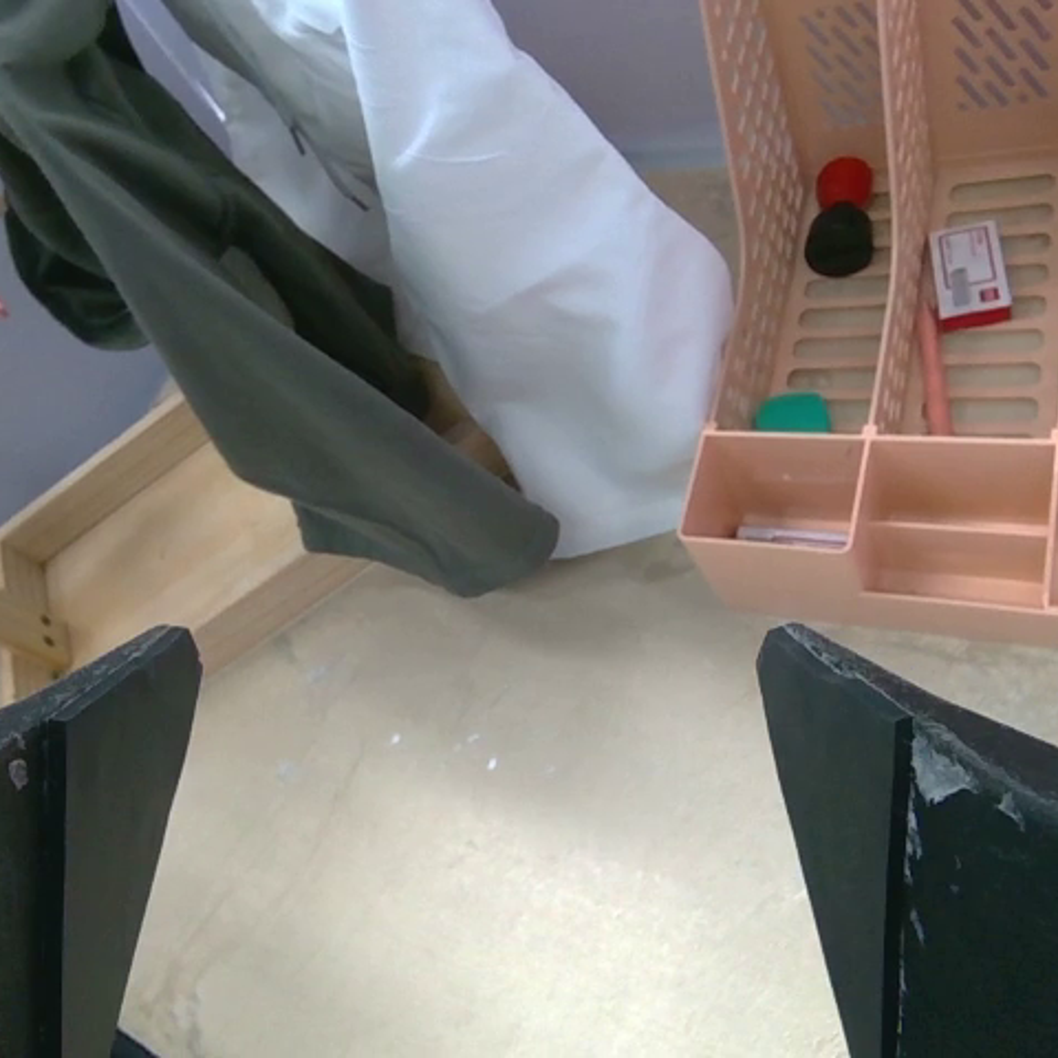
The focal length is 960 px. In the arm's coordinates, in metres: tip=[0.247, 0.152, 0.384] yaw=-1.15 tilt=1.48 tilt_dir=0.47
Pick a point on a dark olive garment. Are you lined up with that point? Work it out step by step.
Dark olive garment: at (142, 214)
Where the gripper would land if lowered vertically: (846, 981)
Error right in the picture ~ -0.153 m
Error up in the picture ~ 0.220 m
Picture right, in the arm's axes = (cos(yaw), sin(yaw)) = (cos(-1.15), sin(-1.15)) = (0.408, -0.913)
Picture up, in the arm's axes = (-sin(yaw), cos(yaw)) = (0.913, 0.408)
Move = error right * picture right + error up * picture up = -0.153 * (0.408, -0.913) + 0.220 * (0.913, 0.408) = (0.138, 0.229) m
New position = tip + move = (0.247, 0.152) + (0.138, 0.229) = (0.385, 0.381) m
Distance to move = sqrt(0.138**2 + 0.229**2) = 0.267 m
Lined up (within 0.02 m)? 0.267 >= 0.02, so no
